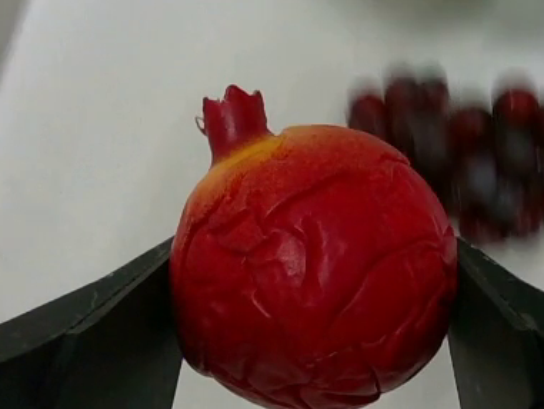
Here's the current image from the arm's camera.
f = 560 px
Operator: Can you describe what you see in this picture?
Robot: A wrinkled red pomegranate, possibly artificial, sits between my dark gripper fingers above a pale surface, with a blurry cluster of dark red grapes behind it.
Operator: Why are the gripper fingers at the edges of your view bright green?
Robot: They aren't bright green; they are black or very dark grey.
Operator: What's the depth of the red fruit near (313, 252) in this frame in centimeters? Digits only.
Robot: 10.1
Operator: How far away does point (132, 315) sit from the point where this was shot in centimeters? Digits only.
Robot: 10.6
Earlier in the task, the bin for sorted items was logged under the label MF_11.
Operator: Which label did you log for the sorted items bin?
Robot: The sorted items bin was logged as MF_11.
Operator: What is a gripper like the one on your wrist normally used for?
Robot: It is normally used for grasping, holding and moving objects.
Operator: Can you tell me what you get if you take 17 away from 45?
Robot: Taking 17 away from 45 leaves 28.
